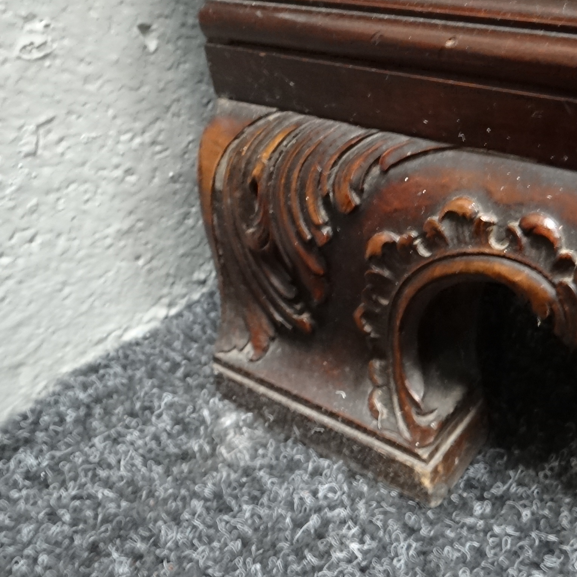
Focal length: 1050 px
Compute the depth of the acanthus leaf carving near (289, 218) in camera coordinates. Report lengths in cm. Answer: 38.9 centimeters
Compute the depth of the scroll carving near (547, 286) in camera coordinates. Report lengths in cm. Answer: 34.0 centimeters
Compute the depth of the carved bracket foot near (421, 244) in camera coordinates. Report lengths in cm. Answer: 36.2 centimeters
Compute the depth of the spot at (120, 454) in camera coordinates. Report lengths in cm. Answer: 43.4 centimeters
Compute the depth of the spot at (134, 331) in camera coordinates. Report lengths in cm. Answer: 50.2 centimeters
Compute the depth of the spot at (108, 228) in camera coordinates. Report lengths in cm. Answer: 47.1 centimeters
